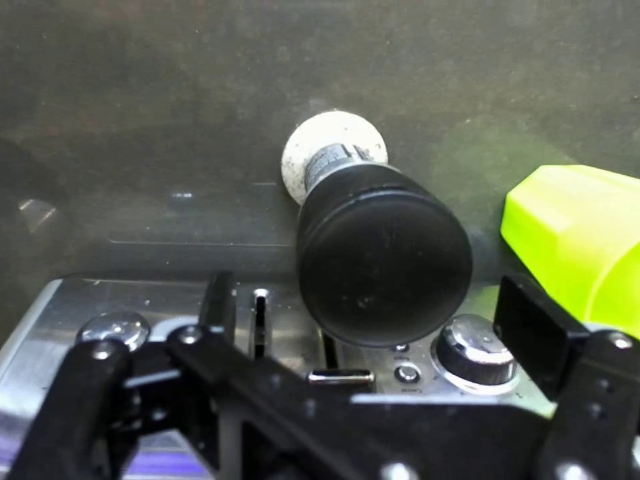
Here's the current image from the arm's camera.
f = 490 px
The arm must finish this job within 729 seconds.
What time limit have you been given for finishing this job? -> 729 seconds
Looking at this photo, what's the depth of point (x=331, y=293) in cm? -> The camera is separated from point (x=331, y=293) by 16 centimetres.
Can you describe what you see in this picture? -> Your black gripper is over a silver appliance with a dial, near a black rounded object with a pale disc at its far end and a bright yellow-green plastic item, against a dark grey surface.
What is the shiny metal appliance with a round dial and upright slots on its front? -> It looks like a toaster.
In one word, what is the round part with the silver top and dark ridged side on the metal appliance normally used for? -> Adjusting
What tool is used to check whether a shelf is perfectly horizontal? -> A spirit level
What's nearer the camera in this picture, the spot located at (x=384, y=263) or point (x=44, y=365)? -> From the camera's viewpoint, the closer of the spot located at (x=384, y=263) and point (x=44, y=365) is the spot located at (x=384, y=263).
